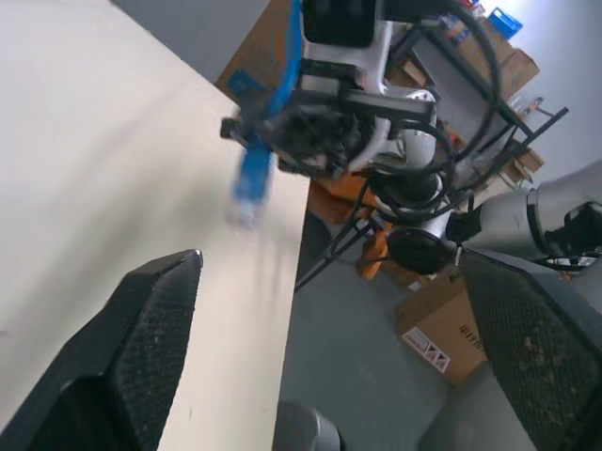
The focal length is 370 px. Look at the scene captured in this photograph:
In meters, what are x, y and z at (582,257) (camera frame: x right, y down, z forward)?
(0.251, 0.027, 0.325)

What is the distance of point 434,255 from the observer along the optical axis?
36.6cm

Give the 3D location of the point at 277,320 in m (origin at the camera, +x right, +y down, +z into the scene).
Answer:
(-0.020, 0.081, 0.321)

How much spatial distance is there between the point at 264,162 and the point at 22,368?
0.156 meters

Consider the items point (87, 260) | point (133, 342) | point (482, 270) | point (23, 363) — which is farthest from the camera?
point (87, 260)

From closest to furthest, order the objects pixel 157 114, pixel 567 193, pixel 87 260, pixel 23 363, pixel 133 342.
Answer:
pixel 133 342 < pixel 23 363 < pixel 87 260 < pixel 567 193 < pixel 157 114

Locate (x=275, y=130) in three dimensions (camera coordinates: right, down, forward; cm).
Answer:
(-1.3, -4.8, 18.3)

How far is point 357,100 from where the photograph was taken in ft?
0.584

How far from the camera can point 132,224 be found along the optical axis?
0.940 feet

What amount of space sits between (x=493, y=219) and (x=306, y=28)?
0.284 m

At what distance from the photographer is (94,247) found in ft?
0.819

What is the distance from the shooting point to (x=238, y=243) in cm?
35.7

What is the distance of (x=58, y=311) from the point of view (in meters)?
0.206

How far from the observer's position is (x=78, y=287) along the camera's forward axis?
223mm

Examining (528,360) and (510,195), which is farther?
(510,195)

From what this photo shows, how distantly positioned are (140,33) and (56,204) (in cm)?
41.7

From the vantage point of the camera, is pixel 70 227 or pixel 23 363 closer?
pixel 23 363

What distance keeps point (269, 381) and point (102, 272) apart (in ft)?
0.453

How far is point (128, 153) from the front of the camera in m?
0.343

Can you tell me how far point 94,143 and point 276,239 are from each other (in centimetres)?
19.5

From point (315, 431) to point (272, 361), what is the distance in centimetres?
14.1

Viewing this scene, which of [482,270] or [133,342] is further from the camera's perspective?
[482,270]

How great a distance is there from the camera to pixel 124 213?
0.289m
